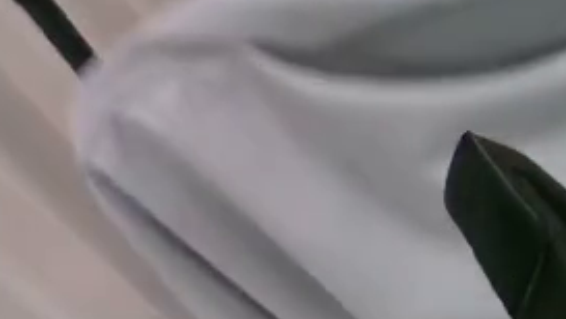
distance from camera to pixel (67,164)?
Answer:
about 46.8 in
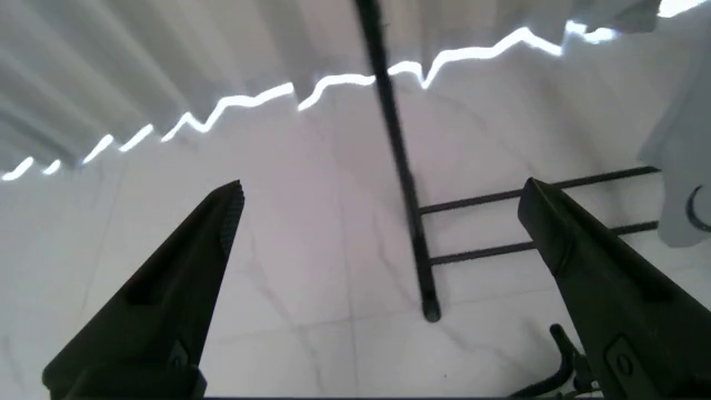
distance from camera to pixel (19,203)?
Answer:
about 48.9 in
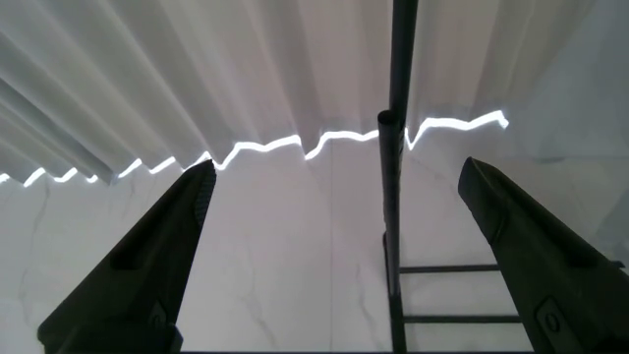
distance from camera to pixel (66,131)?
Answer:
about 47.2 in
